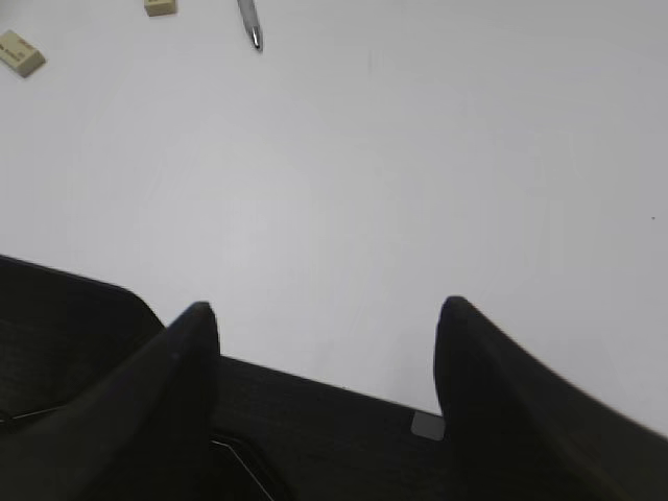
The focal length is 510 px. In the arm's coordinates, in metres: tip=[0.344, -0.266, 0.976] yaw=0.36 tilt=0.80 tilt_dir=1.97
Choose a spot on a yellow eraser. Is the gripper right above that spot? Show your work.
Yellow eraser: at (19, 54)
Where the gripper would land: (339, 392)
Gap right in the picture ≈ -0.227 m
Gap up in the picture ≈ 0.235 m
Picture right, in the arm's axes = (cos(yaw), sin(yaw)) = (cos(0.36), sin(0.36)) = (0.936, 0.352)
Picture up, in the arm's axes = (-sin(yaw), cos(yaw)) = (-0.352, 0.936)
Move = gap right × picture right + gap up × picture up = -0.227 × (0.936, 0.352) + 0.235 × (-0.352, 0.936) = (-0.295, 0.140) m
New position = tip + move = (0.344, -0.266) + (-0.295, 0.140) = (0.049, -0.126) m
Length of the move = √((-0.295)² + 0.140²) = 0.327 m
Lined up (within 0.02 m)? 0.327 ≥ 0.02, so no
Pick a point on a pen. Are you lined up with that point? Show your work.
Pen: at (254, 23)
Where the gripper would land: (339, 392)
Gap right in the picture ≈ -0.060 m
Gap up in the picture ≈ 0.266 m
Picture right, in the arm's axes = (cos(yaw), sin(yaw)) = (cos(0.36), sin(0.36)) = (0.936, 0.352)
Picture up, in the arm's axes = (-sin(yaw), cos(yaw)) = (-0.352, 0.936)
Move = gap right × picture right + gap up × picture up = -0.060 × (0.936, 0.352) + 0.266 × (-0.352, 0.936) = (-0.150, 0.228) m
New position = tip + move = (0.344, -0.266) + (-0.150, 0.228) = (0.194, -0.038) m
Length of the move = √((-0.150)² + 0.228²) = 0.273 m
Lined up (within 0.02 m)? 0.273 ≥ 0.02, so no
